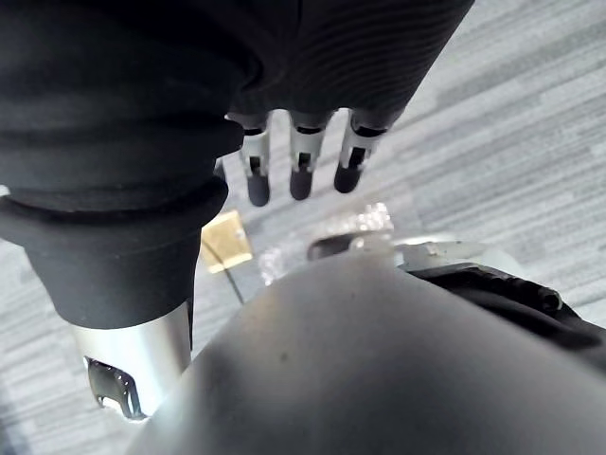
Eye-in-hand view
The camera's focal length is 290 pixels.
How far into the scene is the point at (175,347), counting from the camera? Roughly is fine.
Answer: 8 cm
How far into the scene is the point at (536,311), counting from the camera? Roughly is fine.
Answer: 14 cm
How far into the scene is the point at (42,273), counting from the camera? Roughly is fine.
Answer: 6 cm
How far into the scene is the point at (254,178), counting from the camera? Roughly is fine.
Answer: 17 cm
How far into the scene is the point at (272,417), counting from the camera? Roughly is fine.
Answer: 6 cm
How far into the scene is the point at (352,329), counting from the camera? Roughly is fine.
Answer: 10 cm
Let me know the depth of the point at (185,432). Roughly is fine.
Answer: 7 cm
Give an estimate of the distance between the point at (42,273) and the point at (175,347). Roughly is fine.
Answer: 4 cm
